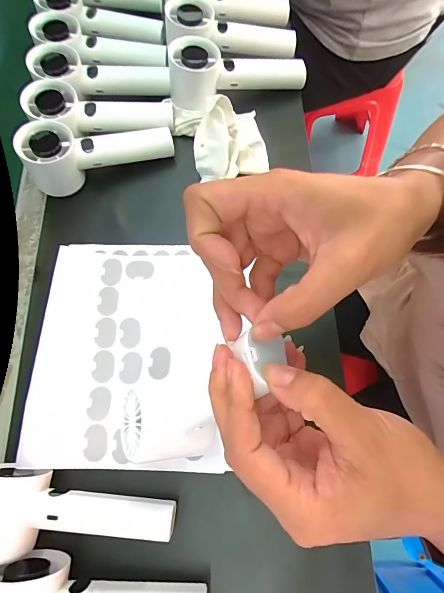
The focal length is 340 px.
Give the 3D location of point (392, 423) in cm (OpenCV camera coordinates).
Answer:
(7.5, 5.6, 15.2)

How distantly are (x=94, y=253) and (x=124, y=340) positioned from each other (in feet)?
0.315

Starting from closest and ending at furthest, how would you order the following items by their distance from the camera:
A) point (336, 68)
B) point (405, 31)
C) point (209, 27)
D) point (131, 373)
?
point (131, 373) → point (209, 27) → point (405, 31) → point (336, 68)

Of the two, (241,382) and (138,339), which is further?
(138,339)

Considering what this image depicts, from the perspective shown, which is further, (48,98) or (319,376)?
(48,98)

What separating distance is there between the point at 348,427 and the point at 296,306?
0.055m

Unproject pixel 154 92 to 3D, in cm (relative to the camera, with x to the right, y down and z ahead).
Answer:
(-8.5, -25.6, 43.1)

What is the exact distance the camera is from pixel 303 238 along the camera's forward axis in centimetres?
15.4

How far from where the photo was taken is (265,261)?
0.645 ft

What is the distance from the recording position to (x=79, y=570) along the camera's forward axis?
0.852 ft

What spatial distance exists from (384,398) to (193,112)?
0.468m

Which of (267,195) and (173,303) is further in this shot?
(173,303)

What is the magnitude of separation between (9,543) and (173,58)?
46.8 centimetres

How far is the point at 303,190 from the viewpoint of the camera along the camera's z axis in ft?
0.483

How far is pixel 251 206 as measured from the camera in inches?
6.00

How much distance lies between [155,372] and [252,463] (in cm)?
18.5

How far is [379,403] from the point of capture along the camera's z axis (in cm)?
50.7

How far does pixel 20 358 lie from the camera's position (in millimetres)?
332

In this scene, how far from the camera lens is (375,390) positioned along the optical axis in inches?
20.23

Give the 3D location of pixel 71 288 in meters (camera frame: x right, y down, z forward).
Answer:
(-0.147, -0.007, 0.336)

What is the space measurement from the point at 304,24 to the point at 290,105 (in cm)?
42.5

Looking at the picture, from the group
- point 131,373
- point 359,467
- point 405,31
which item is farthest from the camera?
point 405,31

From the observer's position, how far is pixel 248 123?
0.401m
